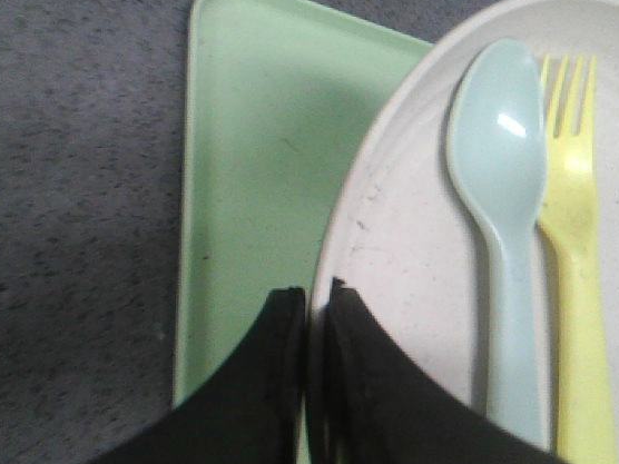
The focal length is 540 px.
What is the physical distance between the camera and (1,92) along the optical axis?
219mm

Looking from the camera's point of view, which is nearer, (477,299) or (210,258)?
(477,299)

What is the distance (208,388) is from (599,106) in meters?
0.16

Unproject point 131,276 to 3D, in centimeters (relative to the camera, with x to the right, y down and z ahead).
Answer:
(-7.5, 1.9, 23.3)

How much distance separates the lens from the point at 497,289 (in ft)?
0.52

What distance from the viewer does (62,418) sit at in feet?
0.68

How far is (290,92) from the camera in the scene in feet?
0.98

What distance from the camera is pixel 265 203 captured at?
0.27m

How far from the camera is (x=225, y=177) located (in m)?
0.26

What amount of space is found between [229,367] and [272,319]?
0.067 ft

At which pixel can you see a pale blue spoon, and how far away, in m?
[501,213], 0.157 m

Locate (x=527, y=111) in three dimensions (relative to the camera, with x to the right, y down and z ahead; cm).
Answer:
(6.4, -3.6, 16.0)

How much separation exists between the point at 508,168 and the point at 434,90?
0.03 m

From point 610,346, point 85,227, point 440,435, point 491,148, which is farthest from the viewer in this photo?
point 85,227

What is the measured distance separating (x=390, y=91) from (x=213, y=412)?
298 millimetres

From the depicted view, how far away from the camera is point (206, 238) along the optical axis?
0.826ft

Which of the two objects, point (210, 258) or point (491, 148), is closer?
point (491, 148)

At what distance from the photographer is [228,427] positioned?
0.07 meters
